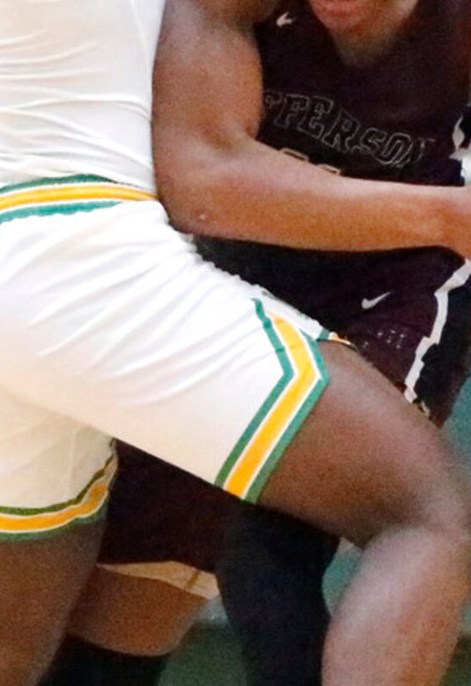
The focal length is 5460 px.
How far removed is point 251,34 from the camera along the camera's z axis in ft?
22.4

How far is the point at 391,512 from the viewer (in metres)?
6.45

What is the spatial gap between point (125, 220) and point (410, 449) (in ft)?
1.47

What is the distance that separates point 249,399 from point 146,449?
20 cm

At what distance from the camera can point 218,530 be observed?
7162 millimetres

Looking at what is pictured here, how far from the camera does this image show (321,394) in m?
6.43

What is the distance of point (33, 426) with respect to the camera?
22.1ft

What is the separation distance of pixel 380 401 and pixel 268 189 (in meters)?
0.29

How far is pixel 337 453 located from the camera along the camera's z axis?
642 centimetres

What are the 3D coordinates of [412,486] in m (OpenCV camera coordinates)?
(0.21, 0.17, 6.44)

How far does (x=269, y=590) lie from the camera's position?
6.82 metres

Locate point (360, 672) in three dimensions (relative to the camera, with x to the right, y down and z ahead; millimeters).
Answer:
(146, 385, 6382)

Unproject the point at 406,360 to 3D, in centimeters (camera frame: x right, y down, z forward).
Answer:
(22, 2, 692)

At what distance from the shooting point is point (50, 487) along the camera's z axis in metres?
6.76

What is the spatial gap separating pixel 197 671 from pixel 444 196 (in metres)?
4.90

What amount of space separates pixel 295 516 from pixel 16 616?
444 millimetres

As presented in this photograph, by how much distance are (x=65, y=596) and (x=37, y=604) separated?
0.05m

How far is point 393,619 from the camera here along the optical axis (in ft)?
20.9
